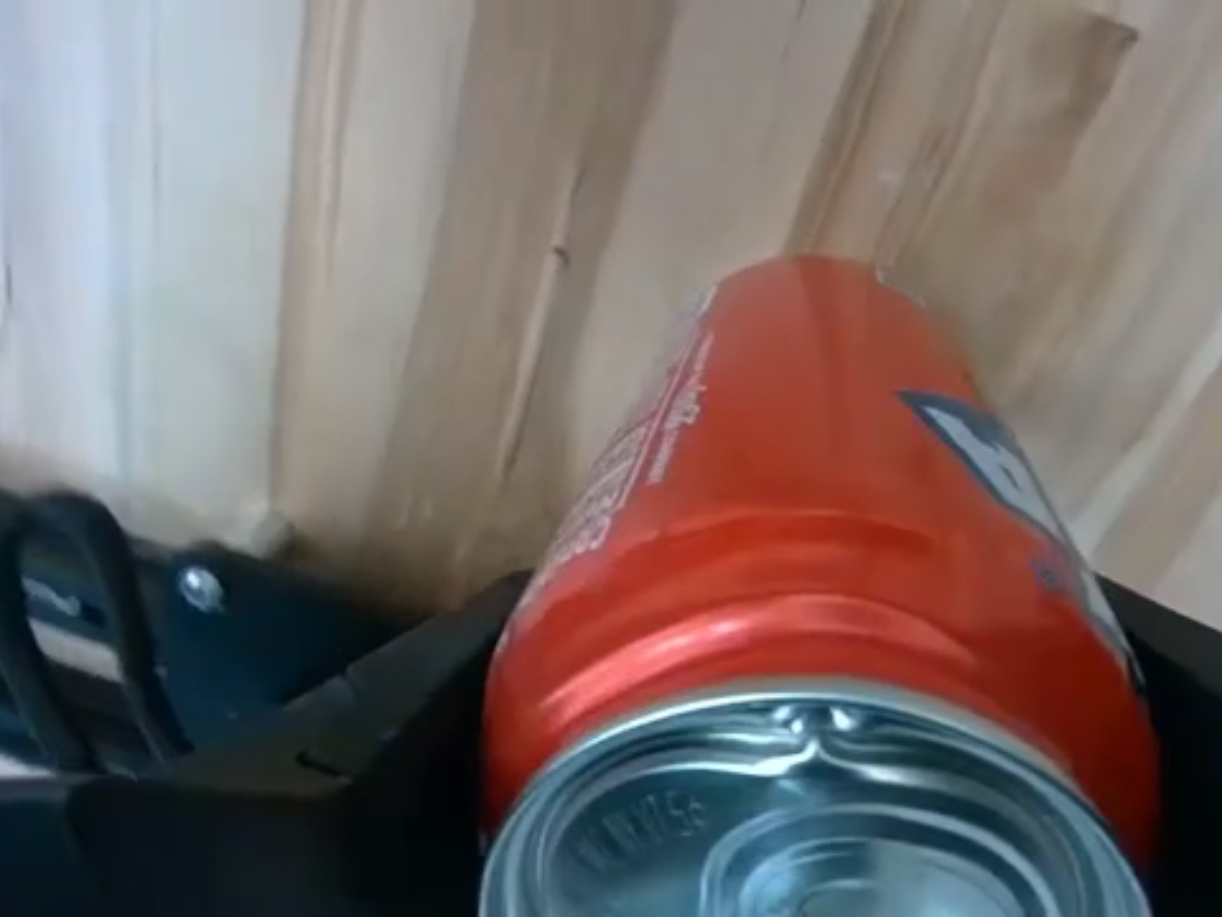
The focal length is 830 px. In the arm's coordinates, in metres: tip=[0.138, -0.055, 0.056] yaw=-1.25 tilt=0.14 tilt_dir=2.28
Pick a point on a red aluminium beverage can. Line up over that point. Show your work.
Red aluminium beverage can: at (818, 722)
Going straight down, the gripper lands at: (790, 609)
Error right in the picture ≈ 0.004 m
Error up in the picture ≈ 0.020 m, ignoring height (the point only appears below the landing spot because of the viewpoint)
Picture right, in the arm's axes = (cos(yaw), sin(yaw)) = (cos(-1.25), sin(-1.25)) = (0.315, -0.949)
Picture up, in the arm's axes = (-sin(yaw), cos(yaw)) = (0.949, 0.315)
Move = error right · picture right + error up · picture up = 0.004 · (0.315, -0.949) + 0.020 · (0.949, 0.315) = (0.020, 0.003) m
Target = tip + move = (0.138, -0.055) + (0.020, 0.003) = (0.158, -0.052) m
Length of the move = √(0.020² + 0.003²) = 0.02022 m
Lined up to begin with (within 0.02 m)? 0.02022 ≥ 0.02, so no
